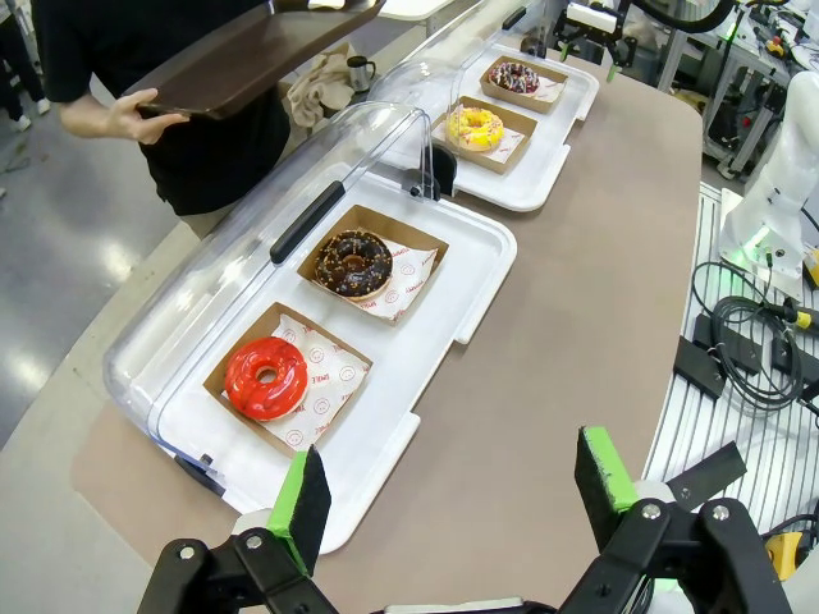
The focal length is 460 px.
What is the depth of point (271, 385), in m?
0.466
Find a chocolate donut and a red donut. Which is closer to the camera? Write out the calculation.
Chocolate donut: at (353, 265), depth ≈ 56.3 cm
Red donut: at (260, 399), depth ≈ 45.5 cm
Compare the depths: 45.5 < 56.3
Answer: red donut
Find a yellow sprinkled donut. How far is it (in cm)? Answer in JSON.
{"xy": [476, 128], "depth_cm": 69.7}
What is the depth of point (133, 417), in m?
0.446
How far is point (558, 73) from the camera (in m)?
0.842
